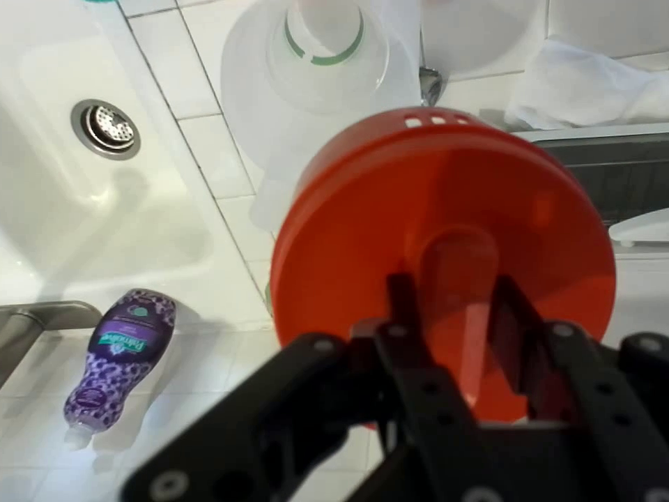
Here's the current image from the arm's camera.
Question: Would a block dropped immediately to the image-left of the purple soap bottle near column 120, row 360 crowd the space between the purple soap bottle near column 120, row 360 and the steel faucet?
Answer: yes

Question: Sweeping sideways from the photo's centre, which direction gets you to the smooth white sink near column 150, row 230 before you hit the edge, right or left?
Answer: left

Question: Which way, right or left in the camera's view, would the steel faucet move if kicked on the side turned away from the purple soap bottle near column 120, row 360?
Answer: right

